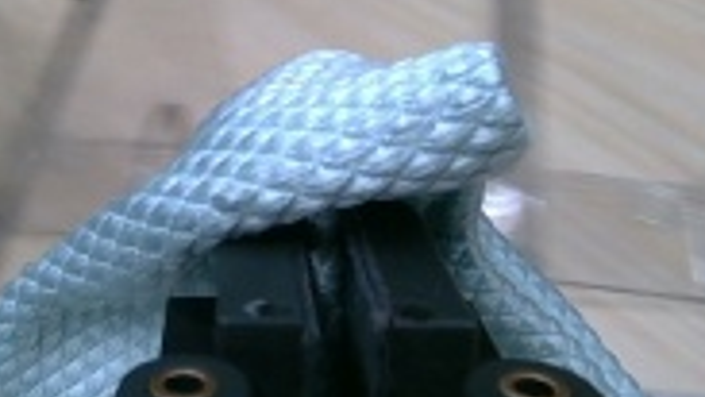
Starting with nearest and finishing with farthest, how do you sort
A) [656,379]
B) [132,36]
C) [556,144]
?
[656,379]
[556,144]
[132,36]

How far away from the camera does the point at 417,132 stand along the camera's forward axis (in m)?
0.090

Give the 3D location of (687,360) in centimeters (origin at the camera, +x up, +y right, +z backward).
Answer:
(-4.6, 9.4, -25.6)

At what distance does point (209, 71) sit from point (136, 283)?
0.831 feet

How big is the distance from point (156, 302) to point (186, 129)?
0.228 metres

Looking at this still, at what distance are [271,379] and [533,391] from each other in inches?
0.87

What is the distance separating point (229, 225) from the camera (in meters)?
0.089

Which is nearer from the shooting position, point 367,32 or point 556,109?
point 556,109

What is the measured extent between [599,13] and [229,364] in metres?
0.319

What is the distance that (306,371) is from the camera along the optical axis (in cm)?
7.6

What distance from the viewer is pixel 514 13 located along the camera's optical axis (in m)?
0.360

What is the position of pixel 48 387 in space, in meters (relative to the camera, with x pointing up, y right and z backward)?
(-0.025, -0.040, -0.105)

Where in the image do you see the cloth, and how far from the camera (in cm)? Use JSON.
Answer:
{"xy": [352, 140], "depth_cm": 9.0}

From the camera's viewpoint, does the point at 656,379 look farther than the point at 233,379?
Yes

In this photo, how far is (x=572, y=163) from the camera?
306mm

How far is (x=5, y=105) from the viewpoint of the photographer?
0.325m

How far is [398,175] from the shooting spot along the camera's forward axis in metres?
0.091

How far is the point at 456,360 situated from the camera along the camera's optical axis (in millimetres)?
74
